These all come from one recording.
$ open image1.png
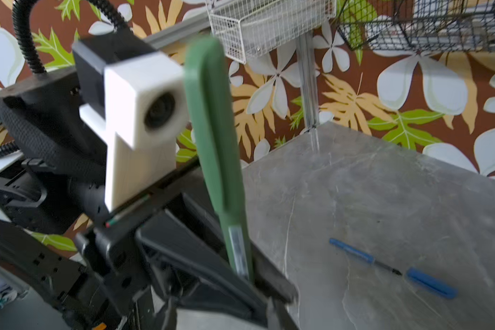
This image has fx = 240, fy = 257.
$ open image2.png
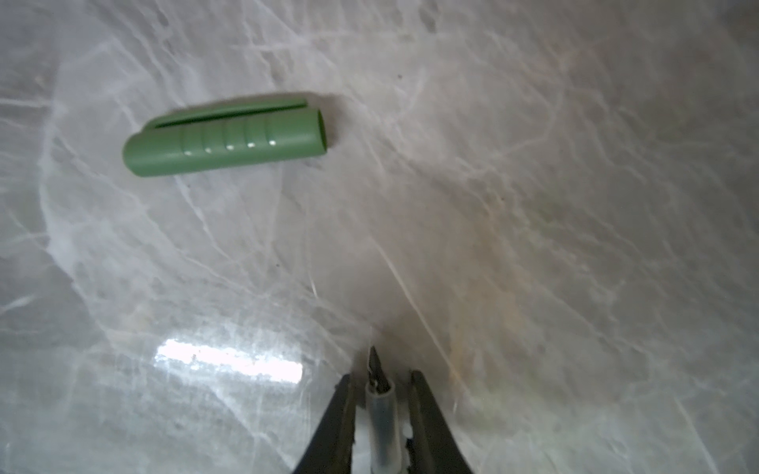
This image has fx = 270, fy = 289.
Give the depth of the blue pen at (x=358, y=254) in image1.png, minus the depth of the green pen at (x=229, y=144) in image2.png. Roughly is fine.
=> 14 inches
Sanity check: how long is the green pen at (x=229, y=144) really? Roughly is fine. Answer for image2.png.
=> about 2 inches
